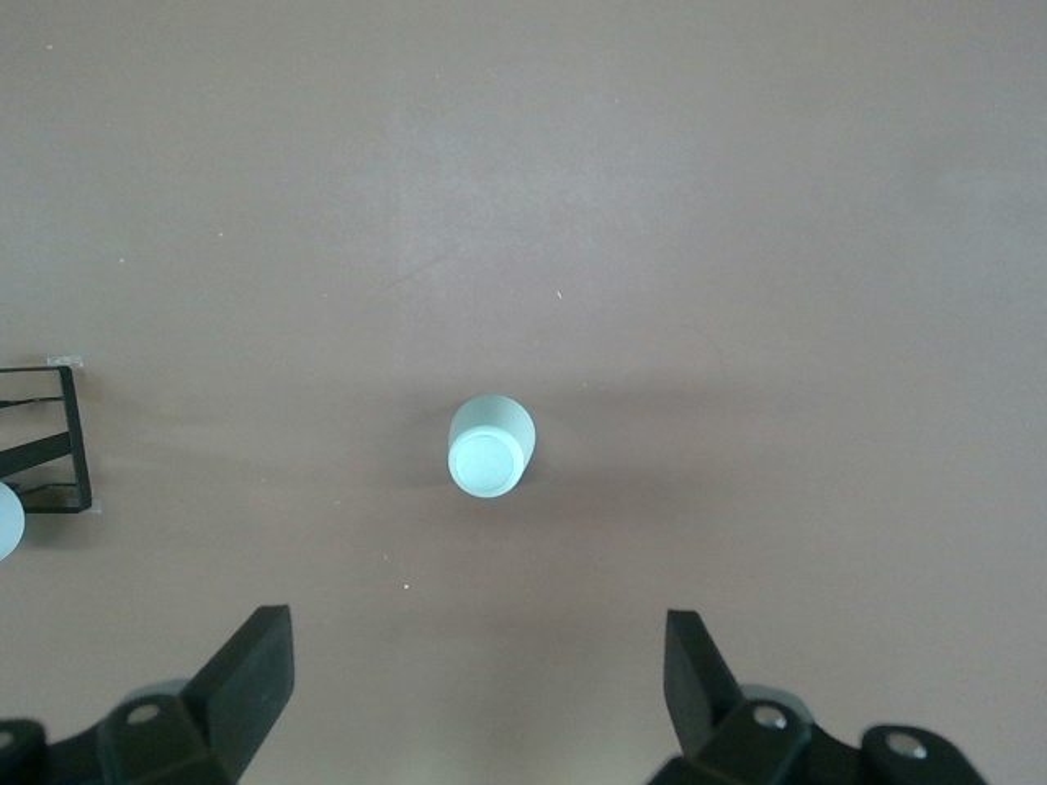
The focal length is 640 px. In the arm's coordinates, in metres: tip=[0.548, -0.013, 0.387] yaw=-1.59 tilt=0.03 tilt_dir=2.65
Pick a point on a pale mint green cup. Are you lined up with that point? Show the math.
Pale mint green cup: at (489, 447)
Where the gripper would land: (517, 398)
Error right in the picture ≈ -0.019 m
Error up in the picture ≈ -0.021 m
Picture right, in the arm's axes = (cos(yaw), sin(yaw)) = (cos(-1.59), sin(-1.59)) = (-0.019, -1.000)
Picture up, in the arm's axes = (-sin(yaw), cos(yaw)) = (1.000, -0.019)
Move = error right × picture right + error up × picture up = -0.019 × (-0.019, -1.000) + (-0.021) × (1.000, -0.019) = (-0.021, 0.019) m
New position = tip + move = (0.548, -0.013) + (-0.021, 0.019) = (0.527, 0.006) m
Distance to move = √((-0.021)² + 0.019²) = 0.028 m
Lined up (within 0.02 m)? 0.028 ≥ 0.02, so no
